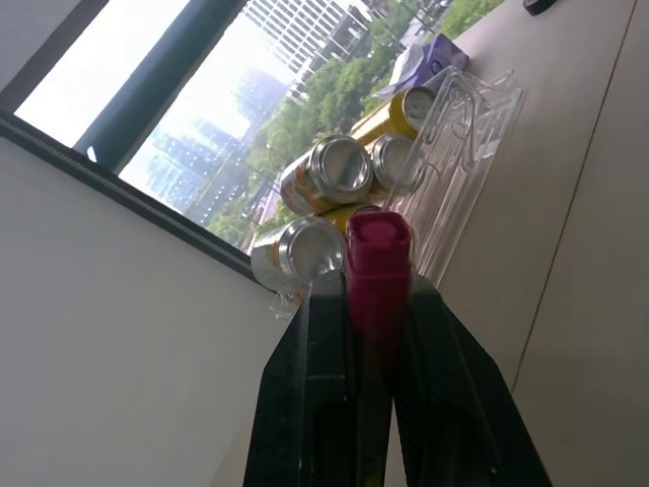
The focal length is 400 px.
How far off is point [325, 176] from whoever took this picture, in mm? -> Around 338 millimetres.
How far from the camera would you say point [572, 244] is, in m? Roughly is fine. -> About 0.25 metres from the camera.
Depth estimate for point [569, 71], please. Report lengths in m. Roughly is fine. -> Its depth is about 0.35 metres.
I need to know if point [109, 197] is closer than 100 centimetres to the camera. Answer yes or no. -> Yes.
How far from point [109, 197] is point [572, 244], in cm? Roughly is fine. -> 58 centimetres
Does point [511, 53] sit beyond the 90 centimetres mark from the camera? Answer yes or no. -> No.
